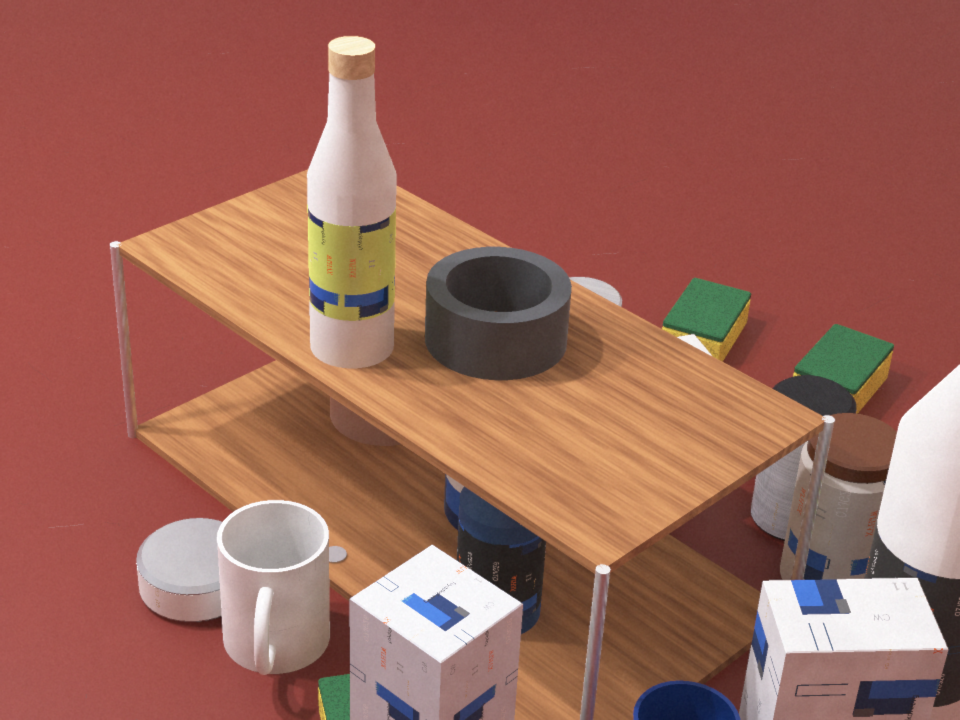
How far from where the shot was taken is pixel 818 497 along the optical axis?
1.189 metres

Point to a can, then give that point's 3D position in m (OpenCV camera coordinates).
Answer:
(181, 570), at (-0.218, 0.154, 1.223)

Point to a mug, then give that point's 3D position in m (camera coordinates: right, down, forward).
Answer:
(274,601), at (-0.141, 0.166, 1.150)

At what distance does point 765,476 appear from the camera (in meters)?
1.314

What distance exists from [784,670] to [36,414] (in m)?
0.718

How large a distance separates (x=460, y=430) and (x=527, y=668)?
0.191 meters

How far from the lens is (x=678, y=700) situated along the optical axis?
108.3 cm

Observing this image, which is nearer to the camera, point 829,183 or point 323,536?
point 323,536

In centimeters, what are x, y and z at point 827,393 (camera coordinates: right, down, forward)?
(26.8, 2.6, 129.2)

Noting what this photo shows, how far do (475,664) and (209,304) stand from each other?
0.416m

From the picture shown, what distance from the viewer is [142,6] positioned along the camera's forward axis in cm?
217.0

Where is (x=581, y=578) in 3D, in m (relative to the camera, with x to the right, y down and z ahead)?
(0.077, 0.166, 1.275)

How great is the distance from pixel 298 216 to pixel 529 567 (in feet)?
1.188

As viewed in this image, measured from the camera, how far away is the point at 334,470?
137.2 cm

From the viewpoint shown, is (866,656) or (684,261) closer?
(866,656)

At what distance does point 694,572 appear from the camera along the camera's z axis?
1.286 meters

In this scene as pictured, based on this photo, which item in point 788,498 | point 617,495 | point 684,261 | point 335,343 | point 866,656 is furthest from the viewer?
point 684,261

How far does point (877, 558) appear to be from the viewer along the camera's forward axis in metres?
1.106

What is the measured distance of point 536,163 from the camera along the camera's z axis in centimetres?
185.3
